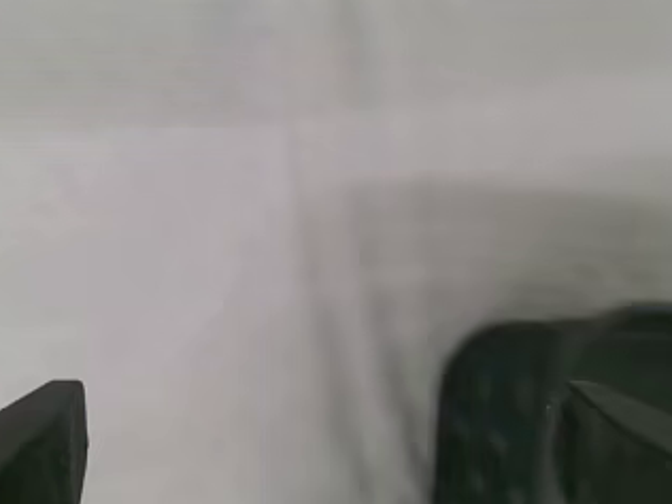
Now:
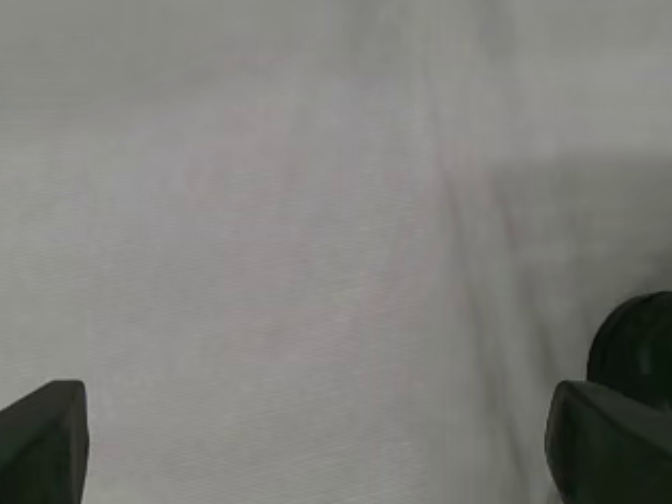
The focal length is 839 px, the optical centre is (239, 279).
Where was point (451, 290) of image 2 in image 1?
[299, 307]
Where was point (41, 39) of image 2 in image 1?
out of view
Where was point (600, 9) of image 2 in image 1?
[461, 40]
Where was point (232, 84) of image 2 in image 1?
[84, 88]
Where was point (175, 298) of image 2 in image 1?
[11, 301]
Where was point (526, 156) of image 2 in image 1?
[381, 178]
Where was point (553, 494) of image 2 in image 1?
out of view
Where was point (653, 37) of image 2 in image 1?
[512, 70]
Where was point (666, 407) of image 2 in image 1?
[497, 431]
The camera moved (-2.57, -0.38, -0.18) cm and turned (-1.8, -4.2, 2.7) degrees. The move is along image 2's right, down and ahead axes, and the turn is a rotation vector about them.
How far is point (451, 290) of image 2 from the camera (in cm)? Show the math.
Same point in image 1: (299, 307)
Lens distortion: small
Without the rotation = (299, 307) rotated by (1.8, 4.2, -2.7) degrees = (362, 276)
Disparity in x = 362 - 451 = -89 px
Pixels from centre = 362 - 239 = 123 px
Depth = (focal length * move right - pixels from centre * move ahead) / disparity = (839 * (-2.57) - 123 * (-0.18)) / (-89) = (-2156.23 - (-22.14)) / (-89) = -2134.09 / (-89) = 24.0 cm
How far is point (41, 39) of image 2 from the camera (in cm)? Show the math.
Same point in image 1: out of view, so can't triangulate
Estimated depth ≈ 21.5 cm
